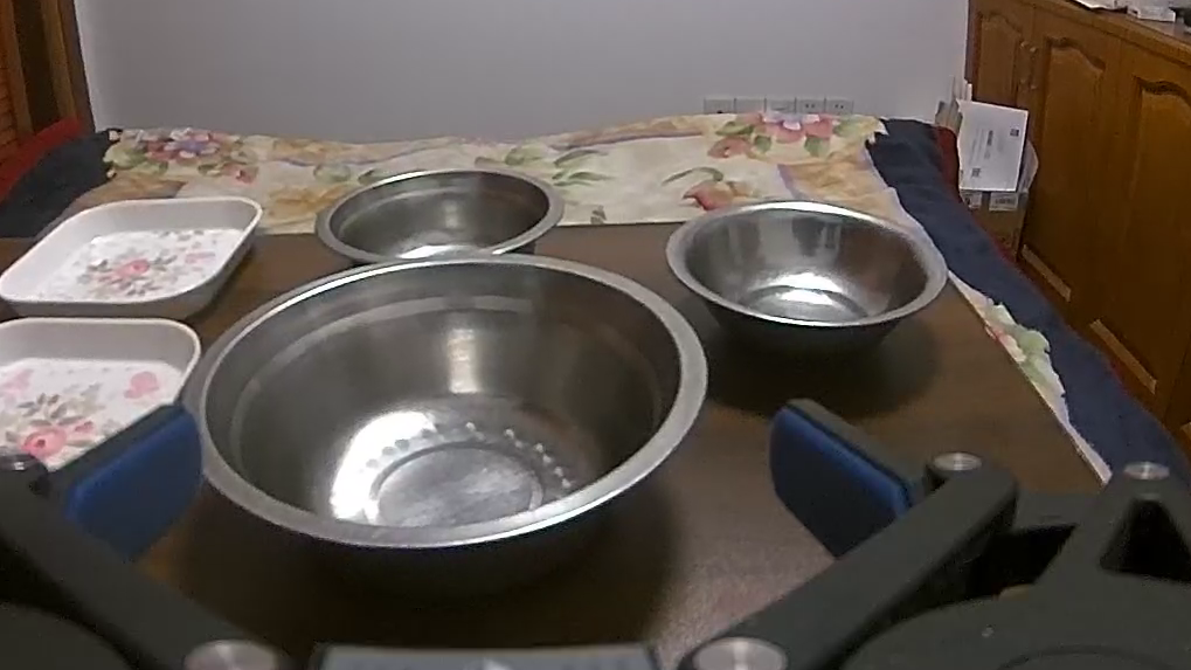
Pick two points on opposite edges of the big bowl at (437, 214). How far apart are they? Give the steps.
Physical size ≈ 12.9 cm
Edges: (317, 222), (562, 205)
Size in pixels = √((562 − 317)² + (222 − 205)²) = 246 px
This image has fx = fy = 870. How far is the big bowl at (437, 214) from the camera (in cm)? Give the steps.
Distance from the camera = focal length × physical size / size in pixels = 870 × 12.9 / 246 = 45.6 cm
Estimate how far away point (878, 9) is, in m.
2.096
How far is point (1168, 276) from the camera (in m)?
1.186
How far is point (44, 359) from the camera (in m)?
0.403
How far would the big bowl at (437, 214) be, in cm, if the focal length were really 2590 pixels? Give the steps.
Distance from the camera = focal length × physical size / size in pixels = 2590 × 12.9 / 246 = 135.8 cm
